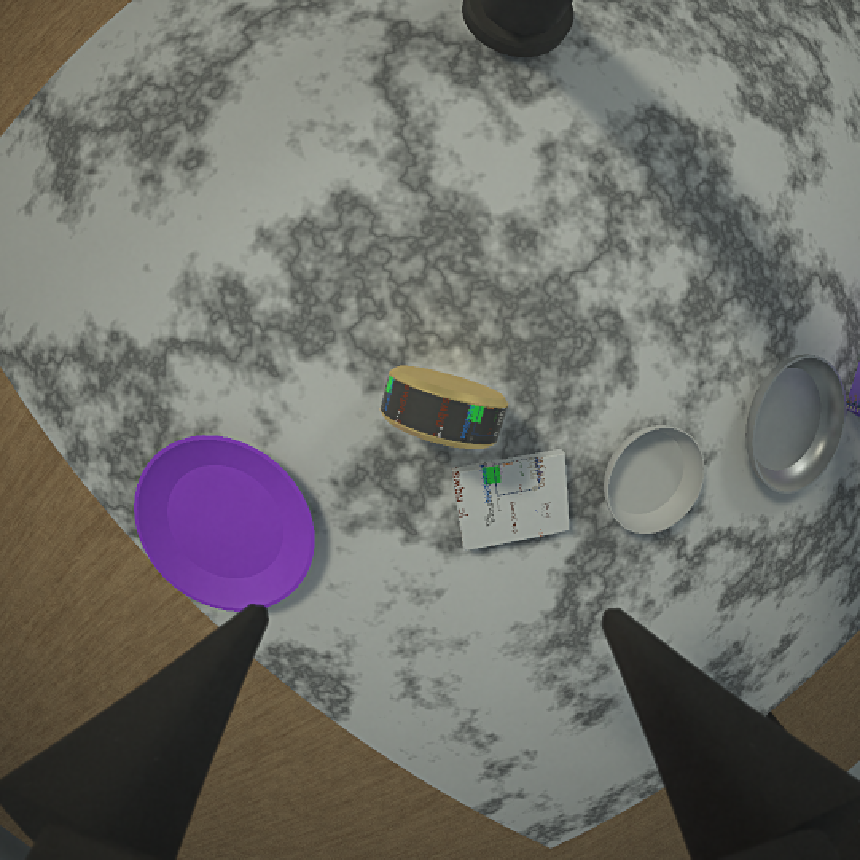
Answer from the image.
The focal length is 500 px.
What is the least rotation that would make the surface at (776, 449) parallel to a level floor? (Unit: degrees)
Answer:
0
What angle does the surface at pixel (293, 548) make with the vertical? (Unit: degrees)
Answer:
67
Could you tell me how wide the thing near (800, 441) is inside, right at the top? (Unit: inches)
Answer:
5.3
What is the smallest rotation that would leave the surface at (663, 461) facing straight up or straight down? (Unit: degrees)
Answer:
0
